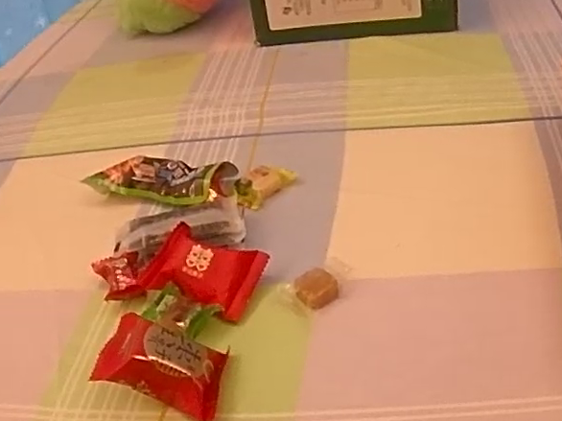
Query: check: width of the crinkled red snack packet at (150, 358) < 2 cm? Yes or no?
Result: no
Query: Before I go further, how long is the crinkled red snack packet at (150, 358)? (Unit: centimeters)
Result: roughly 6.2 cm
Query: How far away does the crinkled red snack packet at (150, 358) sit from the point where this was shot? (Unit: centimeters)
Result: roughly 34.2 cm
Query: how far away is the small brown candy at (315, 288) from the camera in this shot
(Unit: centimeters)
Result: roughly 40.8 cm
